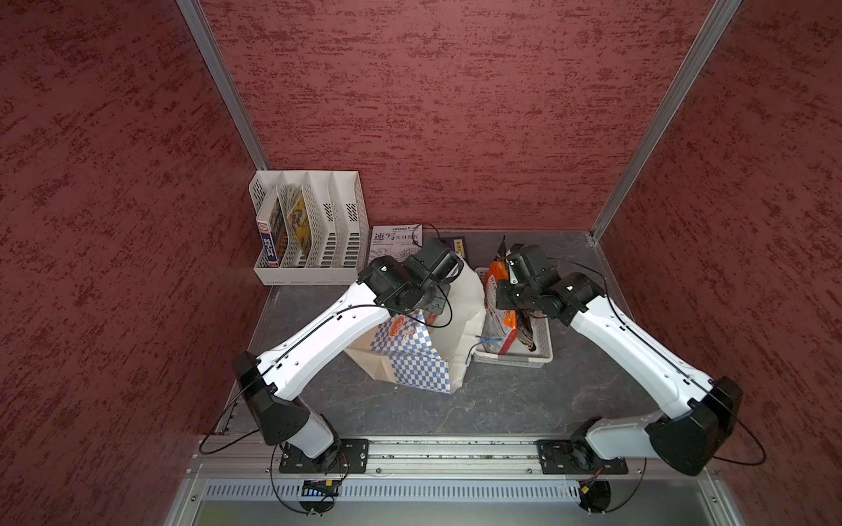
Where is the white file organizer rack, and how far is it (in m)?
(297, 211), 0.998 m
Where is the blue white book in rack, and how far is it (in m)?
(271, 218), 0.937 m
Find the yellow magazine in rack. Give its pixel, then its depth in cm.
(297, 217), 100.9 cm
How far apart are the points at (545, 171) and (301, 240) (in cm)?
84.5
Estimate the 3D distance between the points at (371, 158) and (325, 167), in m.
0.161
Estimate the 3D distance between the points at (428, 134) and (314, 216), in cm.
46.6
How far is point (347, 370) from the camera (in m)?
0.889
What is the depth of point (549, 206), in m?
1.184
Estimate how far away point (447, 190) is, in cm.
112.4
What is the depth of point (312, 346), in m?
0.428
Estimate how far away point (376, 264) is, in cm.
48.6
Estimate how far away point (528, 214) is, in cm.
121.0
